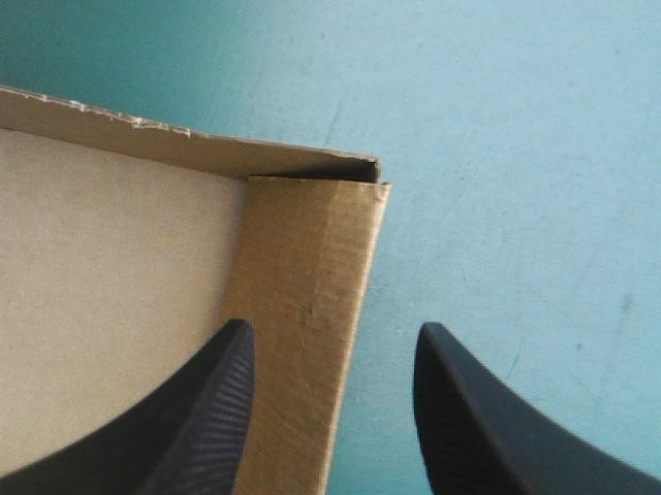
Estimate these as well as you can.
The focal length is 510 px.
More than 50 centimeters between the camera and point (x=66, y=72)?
No

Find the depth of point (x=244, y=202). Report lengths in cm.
Approx. 26.4 centimeters

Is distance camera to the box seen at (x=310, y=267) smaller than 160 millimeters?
No

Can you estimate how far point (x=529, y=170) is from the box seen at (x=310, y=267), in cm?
Approx. 15.6 centimeters

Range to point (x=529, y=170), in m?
Approx. 0.291 meters

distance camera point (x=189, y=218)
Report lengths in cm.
Approx. 26.3 centimeters

